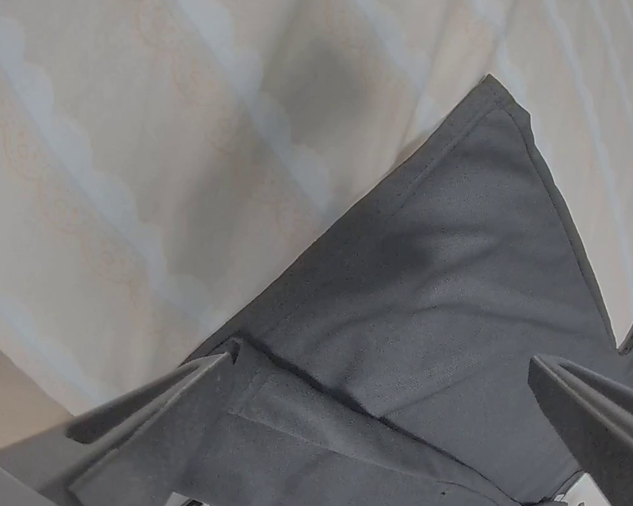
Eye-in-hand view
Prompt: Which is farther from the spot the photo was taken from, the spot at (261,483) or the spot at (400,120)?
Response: The spot at (261,483).

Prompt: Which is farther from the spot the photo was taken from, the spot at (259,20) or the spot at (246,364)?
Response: The spot at (246,364).

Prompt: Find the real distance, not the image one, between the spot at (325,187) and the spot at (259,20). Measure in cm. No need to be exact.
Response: About 8 cm.

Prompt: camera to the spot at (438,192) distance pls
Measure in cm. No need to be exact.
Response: About 16 cm.

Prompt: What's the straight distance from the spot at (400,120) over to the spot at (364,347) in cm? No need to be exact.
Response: About 12 cm.

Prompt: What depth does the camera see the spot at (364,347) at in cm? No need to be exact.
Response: About 17 cm.

